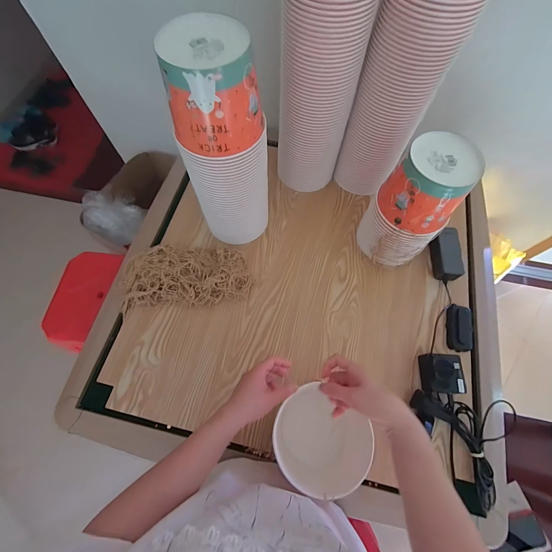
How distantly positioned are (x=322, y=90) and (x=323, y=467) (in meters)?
0.738

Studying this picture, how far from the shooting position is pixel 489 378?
62.7 centimetres

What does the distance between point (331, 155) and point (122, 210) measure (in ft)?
2.636

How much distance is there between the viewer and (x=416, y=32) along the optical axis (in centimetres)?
46.4

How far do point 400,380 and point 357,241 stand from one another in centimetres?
35.3

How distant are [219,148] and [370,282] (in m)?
0.475

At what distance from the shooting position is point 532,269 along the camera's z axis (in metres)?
1.865

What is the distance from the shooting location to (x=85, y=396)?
2.038 ft

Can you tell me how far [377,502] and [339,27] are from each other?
0.917 m

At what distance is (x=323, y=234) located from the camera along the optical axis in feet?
2.515

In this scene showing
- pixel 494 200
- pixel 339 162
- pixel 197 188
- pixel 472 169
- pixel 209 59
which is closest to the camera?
pixel 209 59

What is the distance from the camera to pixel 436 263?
0.703 metres

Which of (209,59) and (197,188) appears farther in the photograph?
(197,188)

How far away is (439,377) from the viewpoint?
1.863 ft

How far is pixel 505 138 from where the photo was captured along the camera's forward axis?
105.1 centimetres

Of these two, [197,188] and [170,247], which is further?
[170,247]

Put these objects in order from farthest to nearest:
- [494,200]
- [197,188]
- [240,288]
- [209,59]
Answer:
[494,200] → [240,288] → [197,188] → [209,59]

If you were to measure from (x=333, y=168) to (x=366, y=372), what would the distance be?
54.6cm

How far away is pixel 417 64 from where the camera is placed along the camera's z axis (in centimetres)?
50.0

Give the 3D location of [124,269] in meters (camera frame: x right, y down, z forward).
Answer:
(-0.362, -0.017, 0.677)

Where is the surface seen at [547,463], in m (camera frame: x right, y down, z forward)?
(0.842, 0.579, 0.874)

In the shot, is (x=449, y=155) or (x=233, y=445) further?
(x=233, y=445)

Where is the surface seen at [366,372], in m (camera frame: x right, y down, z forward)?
(0.203, 0.214, 0.630)
